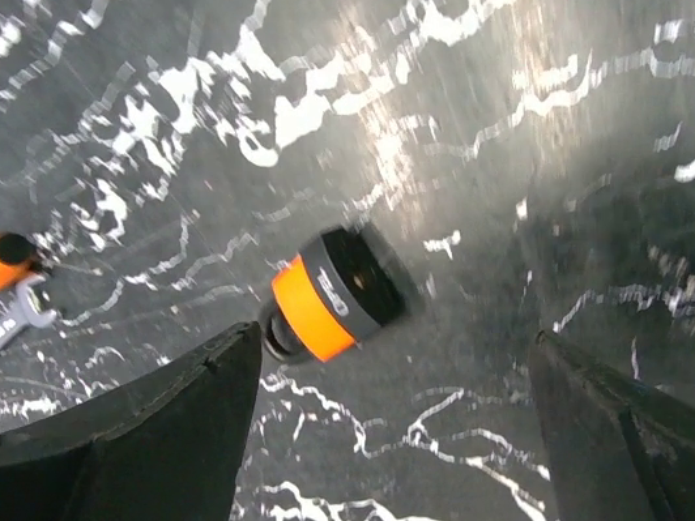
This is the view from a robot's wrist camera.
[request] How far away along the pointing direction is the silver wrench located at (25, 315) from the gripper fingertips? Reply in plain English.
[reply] The approach-axis offset between the TCP and the silver wrench located at (25, 315) is 12.9 centimeters.
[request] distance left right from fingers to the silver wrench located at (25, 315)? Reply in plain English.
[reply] Measured left/right from the fingertips, the silver wrench located at (25, 315) sits 24.5 centimeters to the left.
